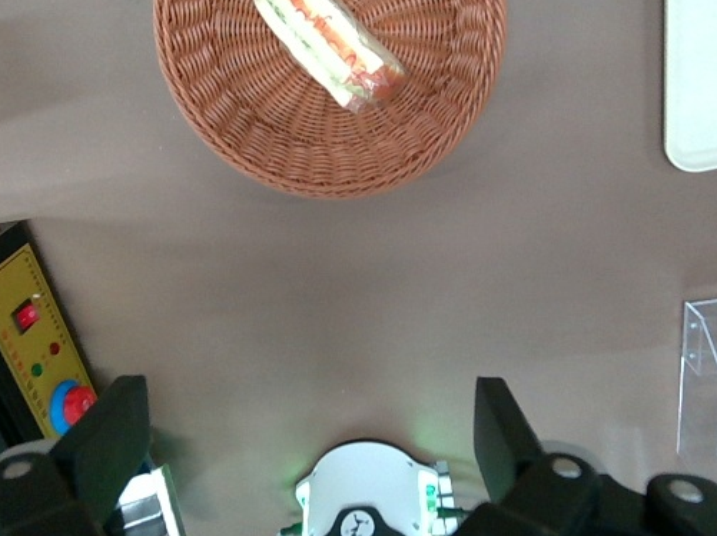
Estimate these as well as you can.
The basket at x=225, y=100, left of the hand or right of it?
left

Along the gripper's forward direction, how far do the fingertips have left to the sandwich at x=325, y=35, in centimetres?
28.5

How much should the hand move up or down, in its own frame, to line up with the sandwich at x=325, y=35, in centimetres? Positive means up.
13.9

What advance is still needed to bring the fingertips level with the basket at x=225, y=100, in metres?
0.380

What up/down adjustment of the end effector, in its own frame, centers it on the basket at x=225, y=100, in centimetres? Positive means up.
9.2

